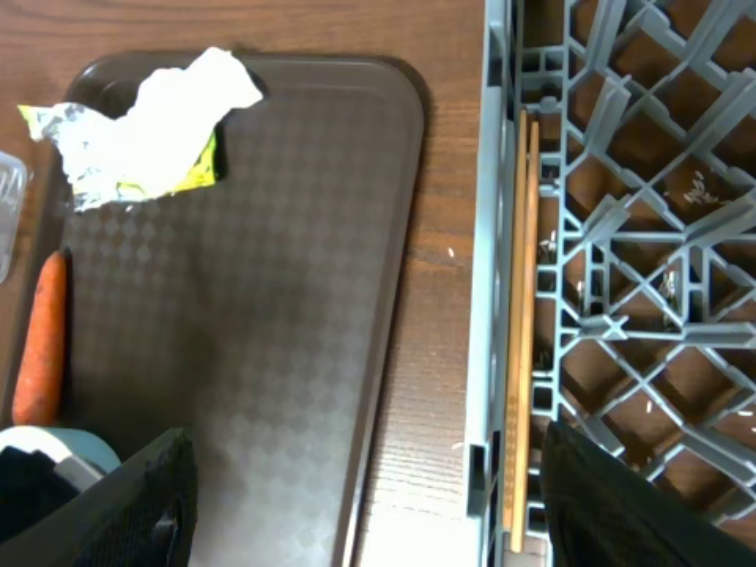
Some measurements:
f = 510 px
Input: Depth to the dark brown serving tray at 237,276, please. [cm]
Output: Close to 36.8 centimetres.
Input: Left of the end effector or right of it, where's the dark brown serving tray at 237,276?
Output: Pretty sure it's left.
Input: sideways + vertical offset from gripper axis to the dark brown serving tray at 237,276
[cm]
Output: You'd move 9.7 centimetres left and 7.8 centimetres down.
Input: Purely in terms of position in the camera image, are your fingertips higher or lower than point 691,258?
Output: In the camera image, the fingertips appear lower than point 691,258.
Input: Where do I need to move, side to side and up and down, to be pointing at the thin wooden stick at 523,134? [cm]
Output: Adjust 8.9 centimetres right and 2.5 centimetres up.
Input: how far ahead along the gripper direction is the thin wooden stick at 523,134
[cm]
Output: 24.0 centimetres along the approach axis.
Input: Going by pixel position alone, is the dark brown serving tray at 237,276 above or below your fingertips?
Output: In the picture, the dark brown serving tray at 237,276 is above the fingertips.
